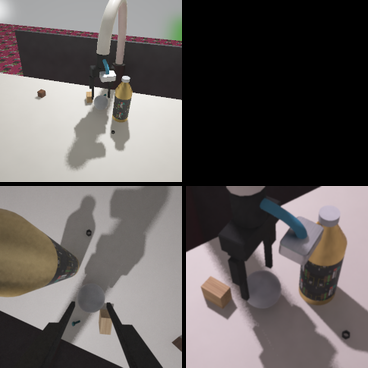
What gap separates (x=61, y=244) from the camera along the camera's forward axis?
7.28 inches

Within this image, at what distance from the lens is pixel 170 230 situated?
0.174 meters

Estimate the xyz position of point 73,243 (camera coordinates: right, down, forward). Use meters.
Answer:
(-0.047, -0.091, 0.184)

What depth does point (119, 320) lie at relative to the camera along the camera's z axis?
0.094 metres

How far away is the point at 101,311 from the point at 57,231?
24.8 centimetres

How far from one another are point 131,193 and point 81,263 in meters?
0.208

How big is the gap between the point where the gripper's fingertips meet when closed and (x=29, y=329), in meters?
0.628

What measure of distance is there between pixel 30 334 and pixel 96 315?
0.562 metres

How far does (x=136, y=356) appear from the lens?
5.5 cm

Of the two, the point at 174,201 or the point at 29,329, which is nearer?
the point at 174,201

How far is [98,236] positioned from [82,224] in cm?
5.2

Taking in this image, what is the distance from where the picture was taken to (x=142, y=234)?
6.96 inches

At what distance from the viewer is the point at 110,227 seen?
0.177 meters

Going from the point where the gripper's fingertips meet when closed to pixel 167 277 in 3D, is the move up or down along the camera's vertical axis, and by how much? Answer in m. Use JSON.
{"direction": "up", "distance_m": 0.056}

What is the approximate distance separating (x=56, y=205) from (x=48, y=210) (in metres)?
0.022

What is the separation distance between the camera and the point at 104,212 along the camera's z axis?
6.84 inches

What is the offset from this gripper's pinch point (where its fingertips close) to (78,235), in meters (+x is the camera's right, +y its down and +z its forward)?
(-0.033, -0.168, 0.034)

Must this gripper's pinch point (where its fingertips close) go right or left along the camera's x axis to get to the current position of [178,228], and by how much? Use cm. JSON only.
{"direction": "right", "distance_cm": 22.2}

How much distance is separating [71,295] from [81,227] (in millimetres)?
187

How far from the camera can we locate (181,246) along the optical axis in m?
0.178

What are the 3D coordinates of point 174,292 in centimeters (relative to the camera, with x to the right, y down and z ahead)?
(23.2, 4.3, 19.1)

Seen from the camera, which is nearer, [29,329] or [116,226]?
[116,226]

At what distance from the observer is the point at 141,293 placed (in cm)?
19.4

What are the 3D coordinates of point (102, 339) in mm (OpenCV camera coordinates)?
(37, 194, 213)

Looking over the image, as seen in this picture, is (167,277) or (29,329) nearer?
(167,277)
